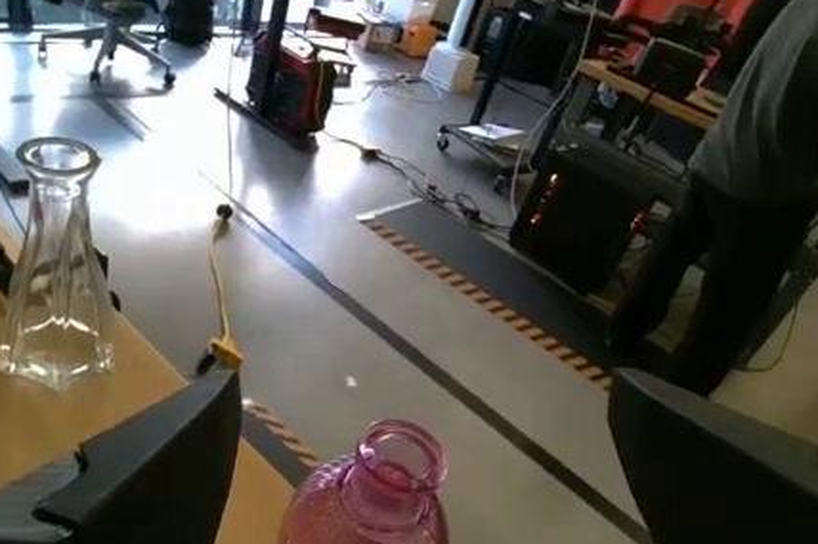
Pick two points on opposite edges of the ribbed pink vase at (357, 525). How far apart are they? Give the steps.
Physical size ~ 5.7 cm
Endpoints: (283, 525), (446, 525)
Size in pixels = 446 - 283 = 163 px
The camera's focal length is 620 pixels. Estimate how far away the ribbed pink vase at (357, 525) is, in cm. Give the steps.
Distance from the camera = focal length * physical size / size in pixels = 620 * 5.7 / 163 = 21.7 cm
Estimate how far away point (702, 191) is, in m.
1.85
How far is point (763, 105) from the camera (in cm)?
155.8
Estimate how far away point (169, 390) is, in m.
0.36
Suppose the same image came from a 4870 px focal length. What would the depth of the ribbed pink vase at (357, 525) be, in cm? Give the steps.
Distance from the camera = focal length * physical size / size in pixels = 4870 * 5.7 / 163 = 170.3 cm
